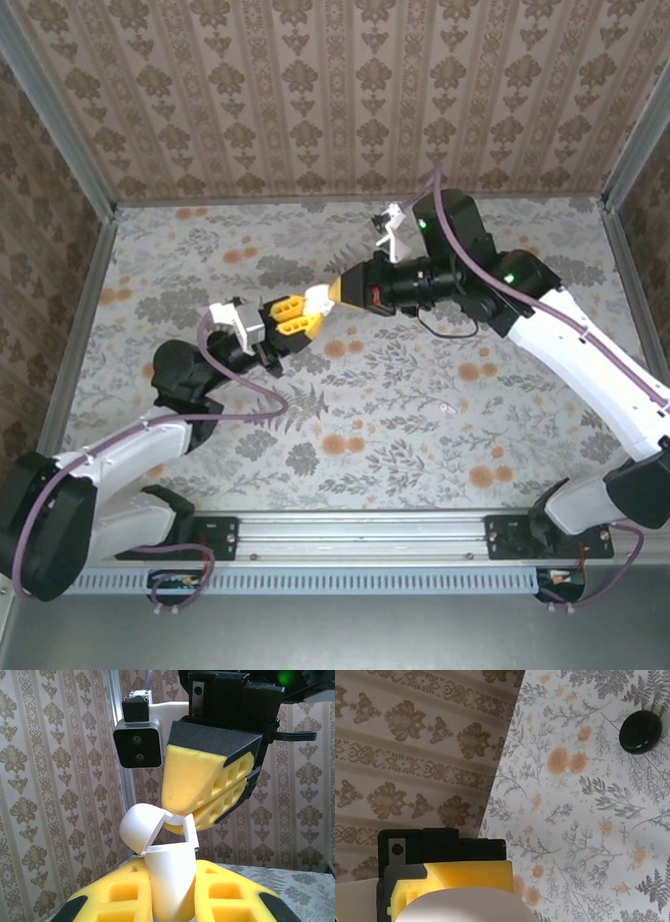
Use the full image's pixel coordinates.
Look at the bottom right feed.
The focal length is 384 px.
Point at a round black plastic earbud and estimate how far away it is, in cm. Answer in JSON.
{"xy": [641, 731], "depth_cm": 42.3}
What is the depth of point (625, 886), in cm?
44.4
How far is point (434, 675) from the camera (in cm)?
64.5
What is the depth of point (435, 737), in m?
0.686
